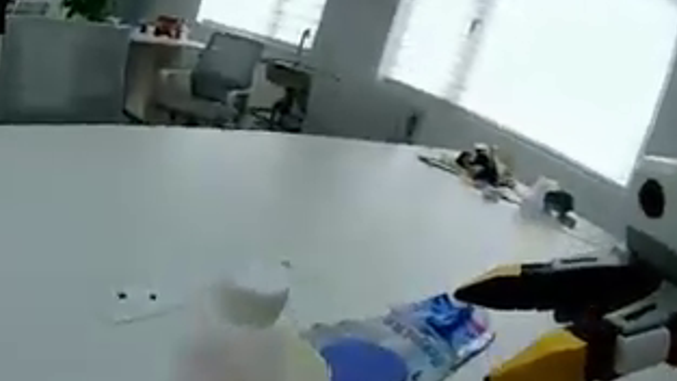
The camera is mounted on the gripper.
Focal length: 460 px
[INFO] the white cap at pixel (254, 297) width, estimated: 3.2 centimeters
[INFO] the blue packet depth: 46.0 centimeters
